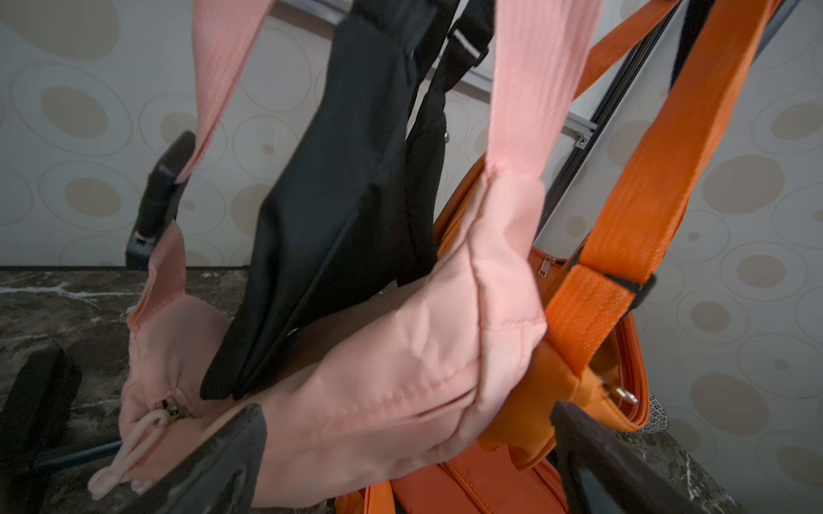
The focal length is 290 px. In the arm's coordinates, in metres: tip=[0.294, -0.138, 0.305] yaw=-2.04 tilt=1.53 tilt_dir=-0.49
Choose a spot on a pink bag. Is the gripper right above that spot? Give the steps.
Pink bag: pixel (378, 378)
Spot straight below the gripper: (398, 438)
Offset right in the picture ≈ -0.012 m
Offset up in the picture ≈ 0.012 m
Picture right, in the arm's axes = (cos(yaw), sin(yaw)) = (cos(-2.04), sin(-2.04)) = (-0.452, -0.892)
Picture up, in the arm's axes = (-sin(yaw), cos(yaw)) = (0.892, -0.452)
Move = offset right · picture right + offset up · picture up = -0.012 · (-0.452, -0.892) + 0.012 · (0.892, -0.452) = (0.016, 0.005) m
New position = tip + move = (0.294, -0.138) + (0.016, 0.005) = (0.310, -0.133) m
Distance to move = √(0.016² + 0.005²) = 0.017 m
Lined up (within 0.02 m)? 0.017 < 0.02, so yes
